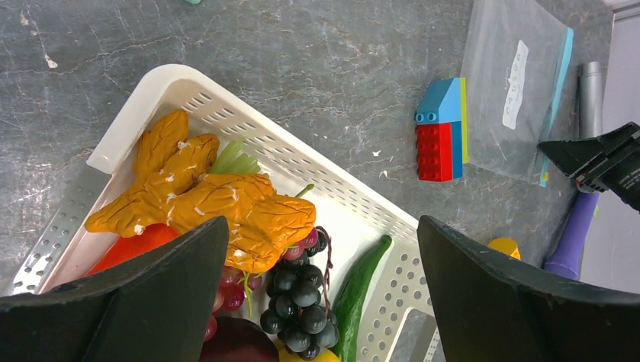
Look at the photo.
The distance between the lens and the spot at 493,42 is 0.437 m.
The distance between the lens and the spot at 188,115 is 0.234 m.
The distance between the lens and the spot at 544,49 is 0.510 m.
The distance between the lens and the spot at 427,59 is 0.372 m.
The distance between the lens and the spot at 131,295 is 0.075 m.
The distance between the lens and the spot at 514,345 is 0.072 m.
